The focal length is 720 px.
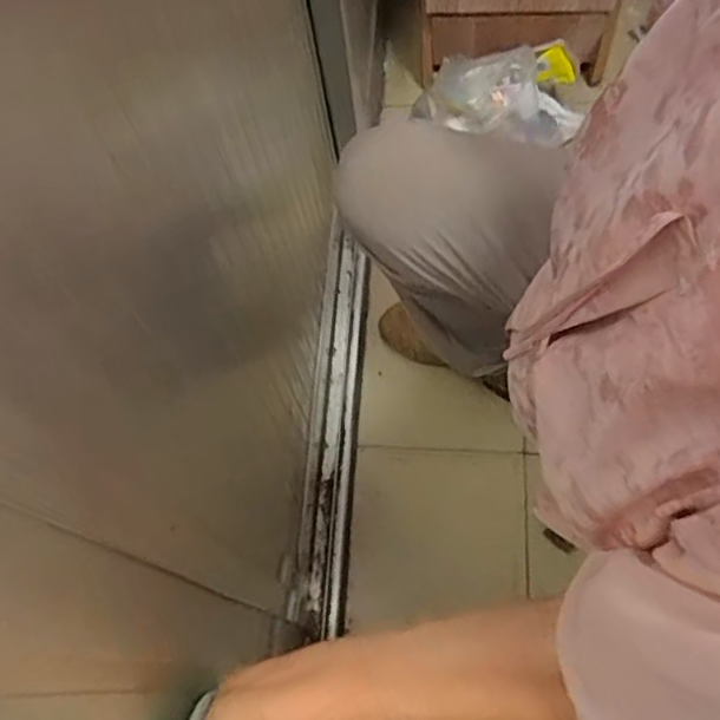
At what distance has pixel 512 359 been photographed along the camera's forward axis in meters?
0.415

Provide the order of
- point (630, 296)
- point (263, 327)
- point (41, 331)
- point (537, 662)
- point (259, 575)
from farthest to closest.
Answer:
point (263, 327), point (259, 575), point (41, 331), point (537, 662), point (630, 296)

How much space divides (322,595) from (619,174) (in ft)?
2.216

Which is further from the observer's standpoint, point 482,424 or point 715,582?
point 482,424

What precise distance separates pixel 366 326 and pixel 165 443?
329 millimetres

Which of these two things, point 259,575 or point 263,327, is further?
point 263,327

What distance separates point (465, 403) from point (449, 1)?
0.580 metres

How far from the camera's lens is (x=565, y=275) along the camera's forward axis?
36.4 centimetres

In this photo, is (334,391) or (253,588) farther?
(334,391)

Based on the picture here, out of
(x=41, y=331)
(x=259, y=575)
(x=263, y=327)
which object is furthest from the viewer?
(x=263, y=327)

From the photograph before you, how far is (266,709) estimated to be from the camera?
1.402 ft

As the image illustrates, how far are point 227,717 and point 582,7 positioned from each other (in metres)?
1.026

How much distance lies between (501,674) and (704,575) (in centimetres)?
17.8

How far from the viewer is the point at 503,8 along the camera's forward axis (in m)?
1.040

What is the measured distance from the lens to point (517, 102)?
3.354 feet

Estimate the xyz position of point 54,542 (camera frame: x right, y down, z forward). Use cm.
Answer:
(-32.2, 19.2, 75.9)

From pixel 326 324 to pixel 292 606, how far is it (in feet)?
1.252

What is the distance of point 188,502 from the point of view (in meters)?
0.848

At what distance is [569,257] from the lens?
365mm

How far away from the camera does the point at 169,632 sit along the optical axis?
2.637ft

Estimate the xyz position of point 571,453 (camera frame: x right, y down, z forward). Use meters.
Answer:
(0.105, 0.046, 0.355)

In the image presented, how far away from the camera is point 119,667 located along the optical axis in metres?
0.765

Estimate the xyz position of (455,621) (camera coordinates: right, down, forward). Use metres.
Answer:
(0.056, 0.154, 0.422)
